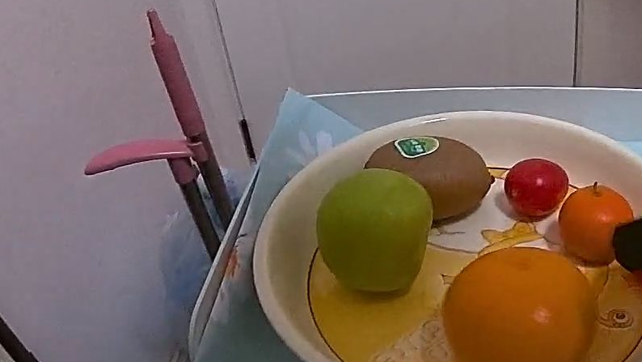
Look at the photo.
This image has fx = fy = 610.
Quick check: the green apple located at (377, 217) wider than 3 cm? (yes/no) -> yes
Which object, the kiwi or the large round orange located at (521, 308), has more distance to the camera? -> the kiwi
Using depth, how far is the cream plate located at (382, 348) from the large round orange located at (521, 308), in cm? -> about 7.0 cm
